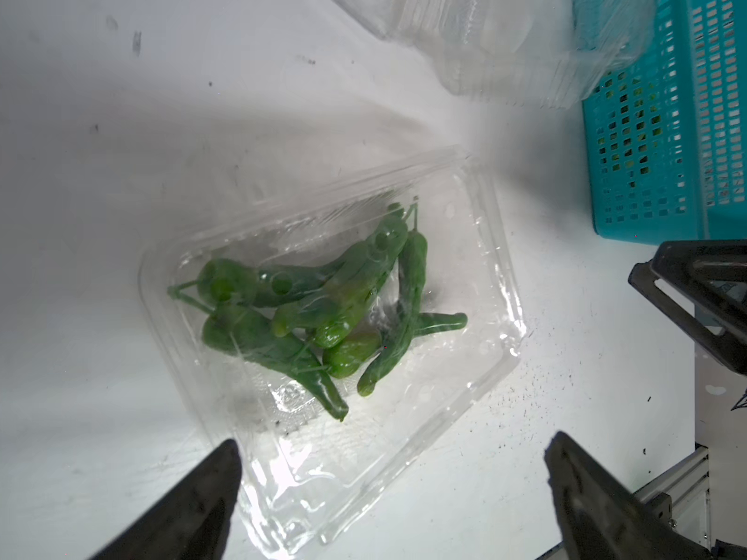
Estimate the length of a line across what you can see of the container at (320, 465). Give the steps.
Physical span: about 19.1 cm
Edges: (296, 196), (410, 463)
Span in the image = sqrt((410 - 296)^2 + (463 - 196)^2) = 290 px
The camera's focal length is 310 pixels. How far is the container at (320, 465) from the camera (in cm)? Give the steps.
Distance from the camera = focal length * physical span / span in the image = 310 * 19.1 / 290 = 20.4 cm
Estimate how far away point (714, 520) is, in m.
0.60
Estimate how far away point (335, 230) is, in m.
0.20
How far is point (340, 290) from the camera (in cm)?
15.8
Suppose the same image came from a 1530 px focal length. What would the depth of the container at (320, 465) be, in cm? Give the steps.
Distance from the camera = focal length * physical span / span in the image = 1530 * 19.1 / 290 = 100.8 cm
